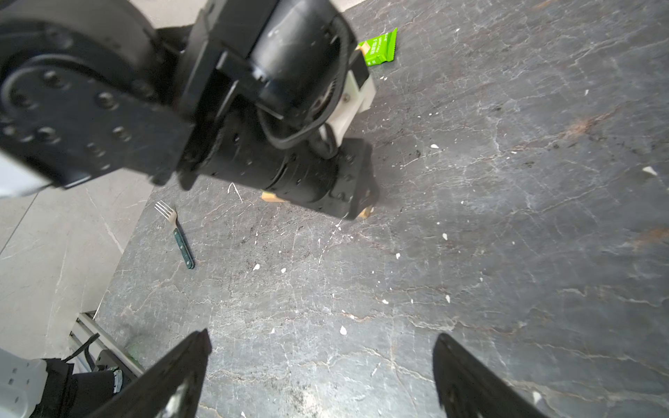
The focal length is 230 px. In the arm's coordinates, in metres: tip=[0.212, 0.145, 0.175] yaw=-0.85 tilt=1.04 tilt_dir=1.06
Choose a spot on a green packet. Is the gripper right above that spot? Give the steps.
Green packet: pixel (379, 47)
Going straight down, the gripper lands at: (403, 340)
Offset right in the picture ~ 0.033 m (as if seen from straight overhead; perspective puts the point's pixel left of the landing spot)
Offset up in the picture ~ 0.383 m
Picture right, in the arm's axes = (cos(yaw), sin(yaw)) = (cos(-0.85), sin(-0.85)) = (0.660, -0.751)
Picture up, in the arm's axes = (-sin(yaw), cos(yaw)) = (0.751, 0.660)
Move = offset right * picture right + offset up * picture up = 0.033 * (0.660, -0.751) + 0.383 * (0.751, 0.660) = (0.309, 0.228) m
New position = tip + move = (0.212, 0.145) + (0.309, 0.228) = (0.521, 0.373) m
Length of the move = sqrt(0.309**2 + 0.228**2) = 0.384 m
Lined up (within 0.02 m)? 0.384 >= 0.02, so no
